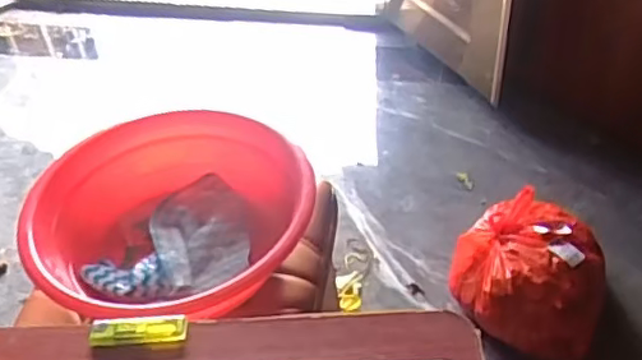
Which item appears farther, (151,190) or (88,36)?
(88,36)

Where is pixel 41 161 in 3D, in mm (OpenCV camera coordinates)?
(-609, -40, 1621)

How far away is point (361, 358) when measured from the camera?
1.958ft

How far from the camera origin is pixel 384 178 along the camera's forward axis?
5.024 ft

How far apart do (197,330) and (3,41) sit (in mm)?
1772

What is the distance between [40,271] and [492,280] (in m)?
0.673

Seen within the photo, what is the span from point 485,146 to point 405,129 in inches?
7.64

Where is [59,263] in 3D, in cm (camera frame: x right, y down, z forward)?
(-27.4, 8.8, 77.6)

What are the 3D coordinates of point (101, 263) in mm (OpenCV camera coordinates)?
(-240, 92, 807)

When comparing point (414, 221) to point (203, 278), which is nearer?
point (203, 278)

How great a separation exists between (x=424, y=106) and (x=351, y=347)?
1.269m

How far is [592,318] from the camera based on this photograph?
1122 millimetres

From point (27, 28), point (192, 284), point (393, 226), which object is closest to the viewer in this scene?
point (192, 284)

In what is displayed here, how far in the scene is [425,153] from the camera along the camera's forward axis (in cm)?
160.4

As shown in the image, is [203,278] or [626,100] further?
[626,100]

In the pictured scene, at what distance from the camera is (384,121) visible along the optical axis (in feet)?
5.659

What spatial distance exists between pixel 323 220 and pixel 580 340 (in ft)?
1.642

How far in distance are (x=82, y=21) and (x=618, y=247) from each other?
1.696m

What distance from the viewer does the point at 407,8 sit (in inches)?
90.44

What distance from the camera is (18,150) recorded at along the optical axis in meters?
1.642

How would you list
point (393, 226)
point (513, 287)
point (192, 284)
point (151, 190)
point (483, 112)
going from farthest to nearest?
1. point (483, 112)
2. point (393, 226)
3. point (513, 287)
4. point (151, 190)
5. point (192, 284)

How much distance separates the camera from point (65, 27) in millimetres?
2246

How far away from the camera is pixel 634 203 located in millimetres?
1406
